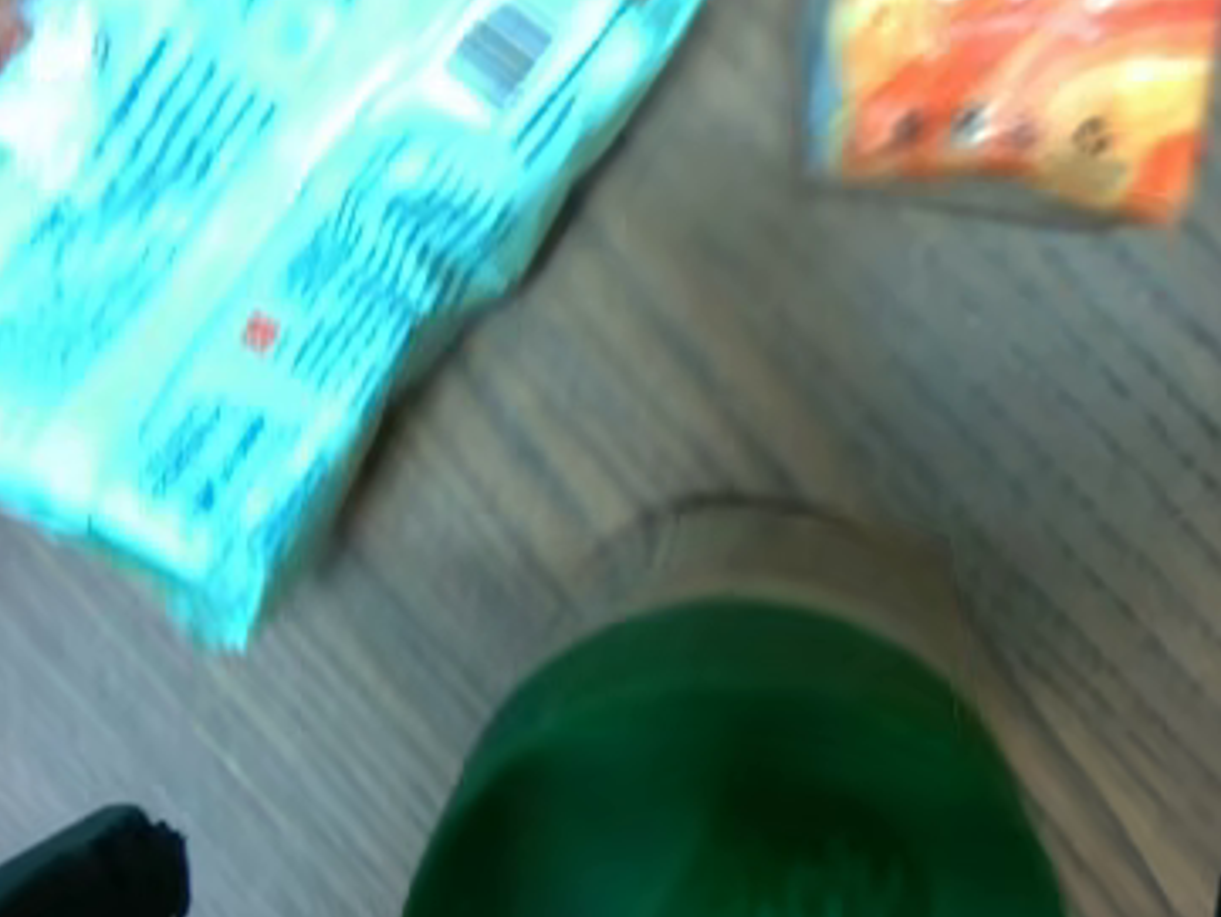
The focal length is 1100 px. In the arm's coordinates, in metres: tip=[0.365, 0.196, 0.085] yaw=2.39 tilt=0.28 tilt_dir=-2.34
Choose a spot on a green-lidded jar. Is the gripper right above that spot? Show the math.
Green-lidded jar: pixel (739, 884)
Where the gripper would land: (722, 837)
Error right in the image ≈ 0.001 m
Error up in the image ≈ -0.004 m
Image right, in the arm's axes = (cos(yaw), sin(yaw)) = (cos(2.39), sin(2.39)) = (-0.731, 0.683)
Image up, in the arm's axes = (-sin(yaw), cos(yaw)) = (-0.683, -0.731)
Move = error right × image right + error up × image up = 0.001 × (-0.731, 0.683) + (-0.004) × (-0.683, -0.731) = (0.002, 0.004) m
New position = tip + move = (0.365, 0.196) + (0.002, 0.004) = (0.367, 0.200) m
Length of the move = √(0.002² + 0.004²) = 0.004 m
Lined up (within 0.02 m)? 0.004 < 0.02, so yes
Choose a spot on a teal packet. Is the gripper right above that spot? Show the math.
Teal packet: pixel (248, 181)
Where the gripper would land: (722, 837)
Error right in the image ≈ -0.068 m
Error up in the image ≈ 0.067 m
Image right, in the arm's axes = (cos(yaw), sin(yaw)) = (cos(2.39), sin(2.39)) = (-0.731, 0.683)
Image up, in the arm's axes = (-sin(yaw), cos(yaw)) = (-0.683, -0.731)
Move = error right × image right + error up × image up = -0.068 × (-0.731, 0.683) + 0.067 × (-0.683, -0.731) = (0.004, -0.095) m
New position = tip + move = (0.365, 0.196) + (0.004, -0.095) = (0.369, 0.101) m
Length of the move = √(0.004² + (-0.095)²) = 0.095 m
Lined up (within 0.02 m)? 0.095 ≥ 0.02, so no
